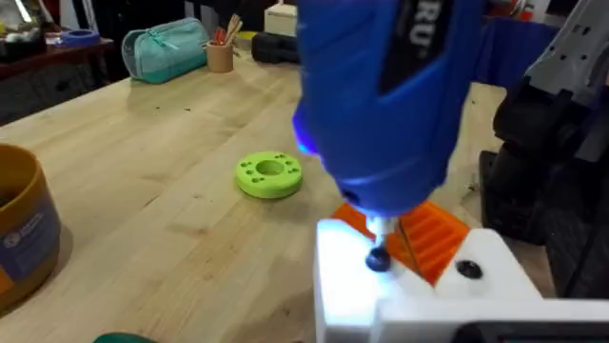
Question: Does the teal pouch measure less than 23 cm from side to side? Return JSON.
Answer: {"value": true}

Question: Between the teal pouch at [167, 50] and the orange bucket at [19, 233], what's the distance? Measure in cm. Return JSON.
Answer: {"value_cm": 53.5}

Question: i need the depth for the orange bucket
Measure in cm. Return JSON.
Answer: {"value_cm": 27.2}

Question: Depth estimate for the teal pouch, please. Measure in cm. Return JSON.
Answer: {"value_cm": 71.1}

